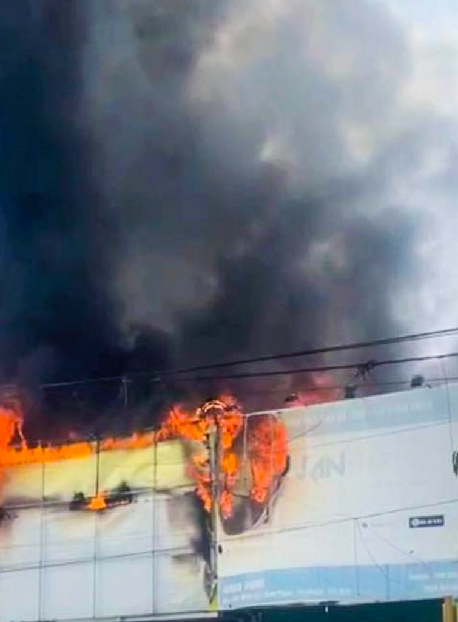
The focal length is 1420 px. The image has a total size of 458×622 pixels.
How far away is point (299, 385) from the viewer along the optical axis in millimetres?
10377

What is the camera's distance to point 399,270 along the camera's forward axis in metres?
10.7

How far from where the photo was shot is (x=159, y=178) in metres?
11.4

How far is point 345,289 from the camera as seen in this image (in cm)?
1070

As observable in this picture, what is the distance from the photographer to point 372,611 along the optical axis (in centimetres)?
1050

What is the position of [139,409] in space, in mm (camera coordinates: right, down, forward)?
(-670, 736, 10675)

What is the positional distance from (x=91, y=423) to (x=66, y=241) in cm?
184

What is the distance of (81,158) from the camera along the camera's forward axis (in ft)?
38.8

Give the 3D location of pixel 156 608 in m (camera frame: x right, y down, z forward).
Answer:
(-0.54, 2.20, 10.54)

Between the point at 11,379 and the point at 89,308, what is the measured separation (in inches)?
34.0

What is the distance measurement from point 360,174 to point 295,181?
51 cm

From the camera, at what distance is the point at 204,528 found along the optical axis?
1037cm

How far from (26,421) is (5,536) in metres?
0.91

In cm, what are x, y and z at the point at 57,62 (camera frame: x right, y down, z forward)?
(-145, -209, 1195)

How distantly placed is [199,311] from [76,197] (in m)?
1.64

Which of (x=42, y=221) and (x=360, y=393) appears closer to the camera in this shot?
(x=360, y=393)

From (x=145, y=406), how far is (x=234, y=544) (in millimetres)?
1226

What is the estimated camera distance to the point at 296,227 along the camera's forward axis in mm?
11015

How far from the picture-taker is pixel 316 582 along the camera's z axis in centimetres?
1026
